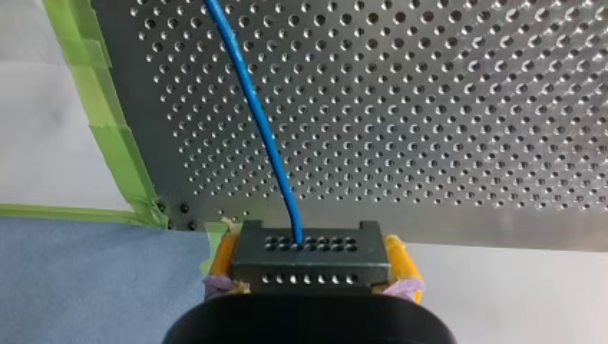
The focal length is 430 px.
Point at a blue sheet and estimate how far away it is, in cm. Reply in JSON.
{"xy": [88, 287], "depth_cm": 65.6}
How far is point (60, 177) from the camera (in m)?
0.505
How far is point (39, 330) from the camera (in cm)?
69.0
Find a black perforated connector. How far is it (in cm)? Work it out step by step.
Position in the image: (311, 267)
Edges: (231, 256), (387, 256)
Size in pixels = 387 - 231 = 156 px
True size ≈ 4.2 cm
Depth = focal length × true size / size in pixels = 430 × 4.2 / 156 = 11.6 cm
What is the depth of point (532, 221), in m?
0.446
